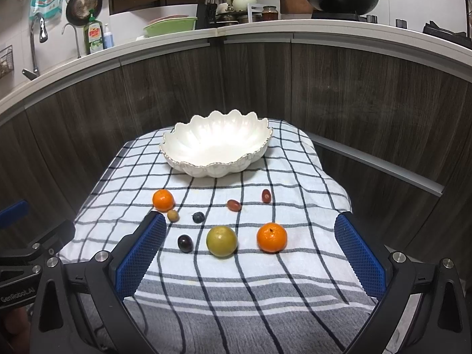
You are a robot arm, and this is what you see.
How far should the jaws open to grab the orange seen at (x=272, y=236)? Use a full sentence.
The orange seen at (x=272, y=236) measures 4.5 cm across.
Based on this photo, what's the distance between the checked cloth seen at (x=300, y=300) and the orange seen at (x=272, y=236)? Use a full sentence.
A straight line from the checked cloth seen at (x=300, y=300) to the orange seen at (x=272, y=236) would be 10.3 cm long.
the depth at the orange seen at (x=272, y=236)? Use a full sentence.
In this image, the depth of the orange seen at (x=272, y=236) is roughly 27.8 cm.
